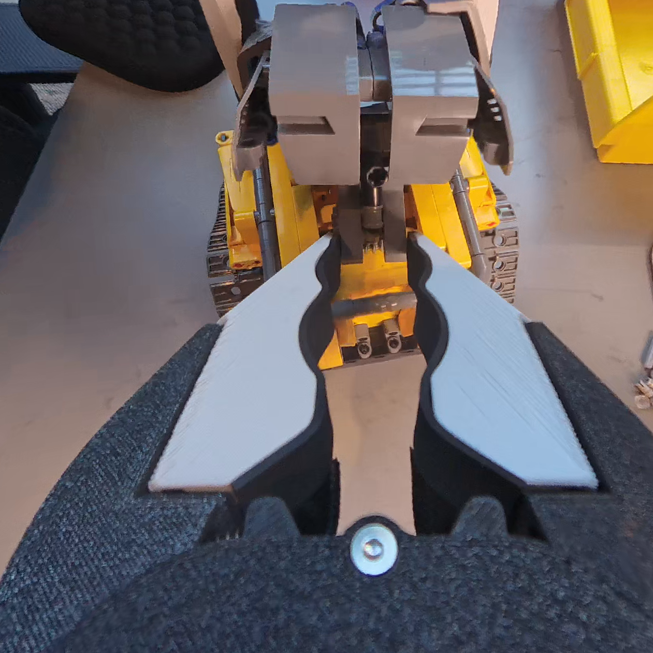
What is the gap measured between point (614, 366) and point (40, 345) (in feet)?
1.178

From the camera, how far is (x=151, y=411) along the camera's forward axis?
81mm

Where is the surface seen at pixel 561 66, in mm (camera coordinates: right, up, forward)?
(195, 218, 299)

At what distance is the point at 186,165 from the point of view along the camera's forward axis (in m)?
0.307

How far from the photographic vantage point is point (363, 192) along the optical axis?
13.5 cm

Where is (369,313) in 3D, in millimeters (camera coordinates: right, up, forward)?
(18, 7, 157)

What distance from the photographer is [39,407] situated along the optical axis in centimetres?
27.8

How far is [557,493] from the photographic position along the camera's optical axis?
0.062 meters

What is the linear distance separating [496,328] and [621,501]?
40 millimetres

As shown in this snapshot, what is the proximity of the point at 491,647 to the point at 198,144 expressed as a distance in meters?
0.334

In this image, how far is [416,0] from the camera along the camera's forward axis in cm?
11.8

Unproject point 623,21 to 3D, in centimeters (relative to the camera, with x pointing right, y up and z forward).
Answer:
(25.7, 26.5, 30.0)

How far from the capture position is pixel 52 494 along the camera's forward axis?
70 millimetres

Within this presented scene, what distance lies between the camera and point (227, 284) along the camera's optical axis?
200 millimetres

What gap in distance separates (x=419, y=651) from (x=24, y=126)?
1.431ft

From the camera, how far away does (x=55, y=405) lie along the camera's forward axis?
0.909ft
